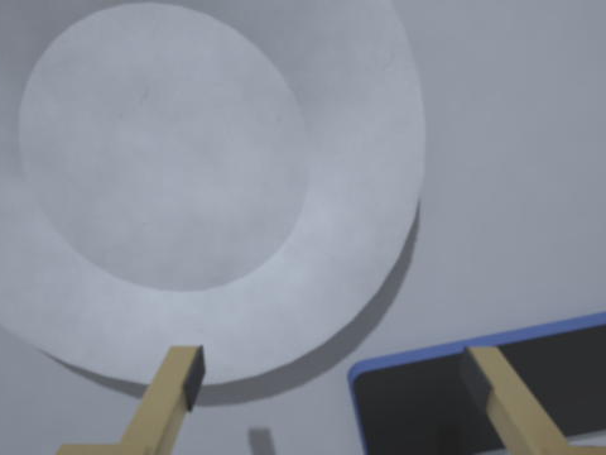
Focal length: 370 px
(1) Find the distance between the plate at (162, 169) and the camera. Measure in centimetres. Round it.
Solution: 16 cm
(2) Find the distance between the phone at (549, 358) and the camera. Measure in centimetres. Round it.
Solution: 19 cm
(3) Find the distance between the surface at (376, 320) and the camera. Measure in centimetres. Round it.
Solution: 19 cm
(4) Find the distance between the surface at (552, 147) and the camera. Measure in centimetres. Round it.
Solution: 16 cm
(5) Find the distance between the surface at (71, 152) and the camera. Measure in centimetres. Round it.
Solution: 15 cm
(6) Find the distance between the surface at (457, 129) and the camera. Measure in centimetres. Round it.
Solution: 16 cm
